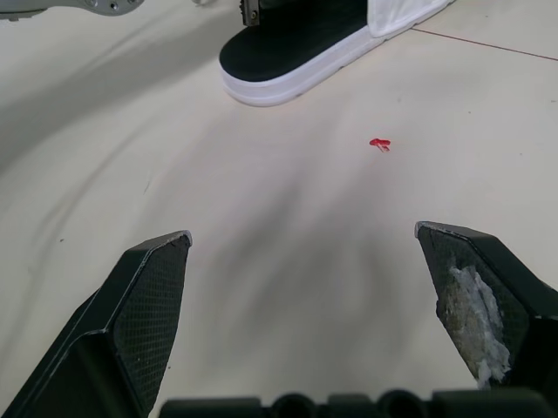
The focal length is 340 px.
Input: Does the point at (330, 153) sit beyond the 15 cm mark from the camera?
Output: Yes.
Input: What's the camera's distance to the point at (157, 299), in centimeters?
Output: 7.8
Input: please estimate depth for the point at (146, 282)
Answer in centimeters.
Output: 7.4
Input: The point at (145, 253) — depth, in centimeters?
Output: 7.7
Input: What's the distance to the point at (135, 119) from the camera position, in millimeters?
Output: 272
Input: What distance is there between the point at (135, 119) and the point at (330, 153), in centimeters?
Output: 16.1
